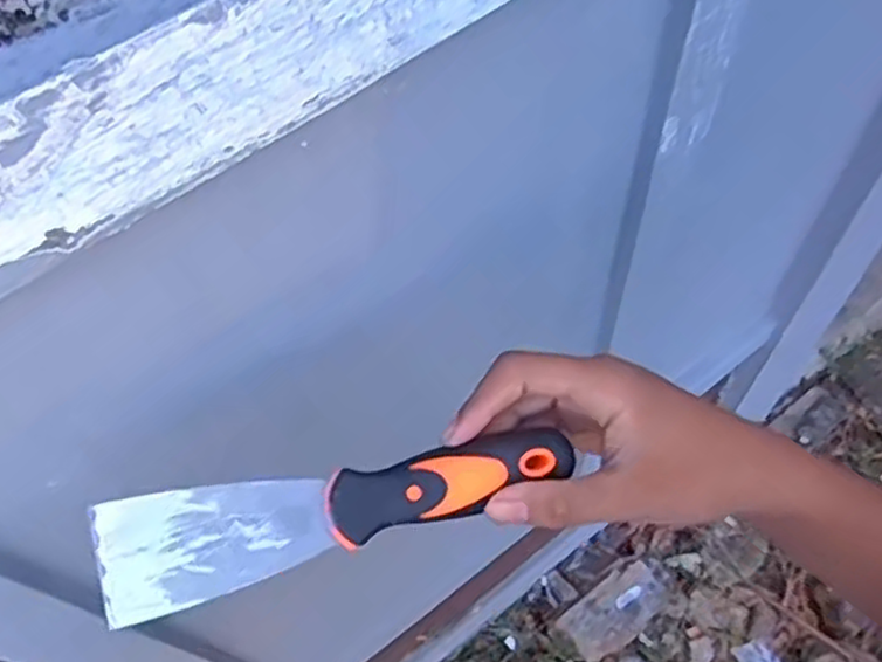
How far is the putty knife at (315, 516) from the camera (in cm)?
35.1
